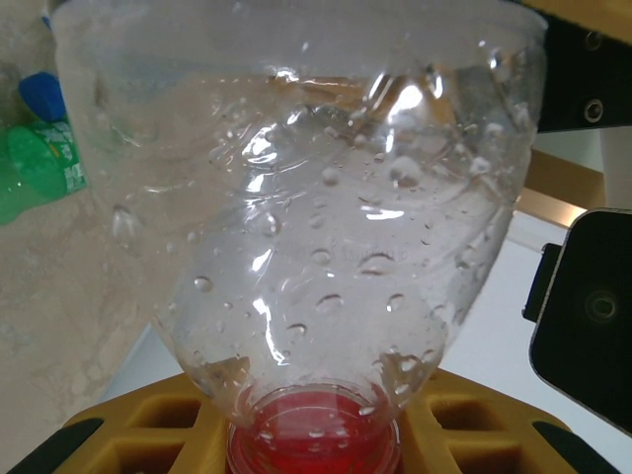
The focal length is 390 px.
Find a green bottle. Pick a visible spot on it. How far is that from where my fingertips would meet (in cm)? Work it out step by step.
Where the fingertips would meet: pixel (316, 375), depth ≈ 9.4 cm
Green bottle: pixel (40, 167), depth ≈ 28.3 cm
Forward = object depth − fingertip depth = 28.3 − 9.4 = 18.9 cm
Right of the fingertips ≈ -20.1 cm
Down from the fingertips ≈ -8.3 cm
Straight-line distance = √(forward² + right² + down²) = √(18.9² + (-20.1)² + (-8.3)²) = 28.8 cm
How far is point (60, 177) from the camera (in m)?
0.295
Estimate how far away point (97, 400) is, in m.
0.562
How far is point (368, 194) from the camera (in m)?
0.066
